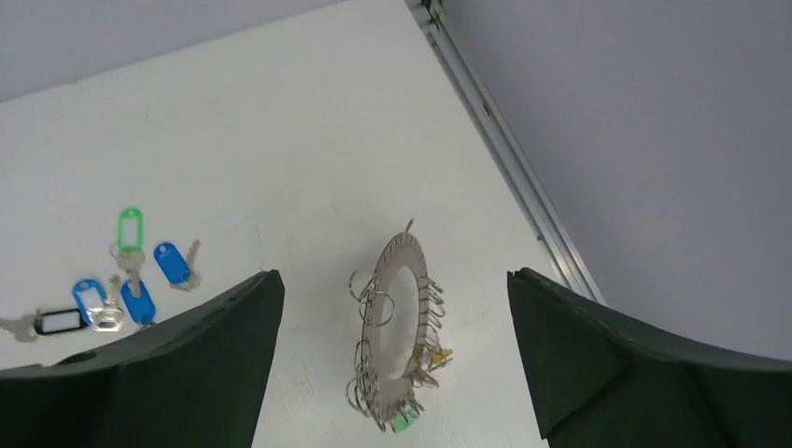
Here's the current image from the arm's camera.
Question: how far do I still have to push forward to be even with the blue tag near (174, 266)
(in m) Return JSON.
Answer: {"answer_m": 0.148}

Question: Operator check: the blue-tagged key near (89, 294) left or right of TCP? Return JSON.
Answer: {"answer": "left"}

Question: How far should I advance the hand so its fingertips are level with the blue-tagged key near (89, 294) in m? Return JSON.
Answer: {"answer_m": 0.119}

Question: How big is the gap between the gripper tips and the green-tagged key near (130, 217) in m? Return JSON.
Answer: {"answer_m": 0.387}

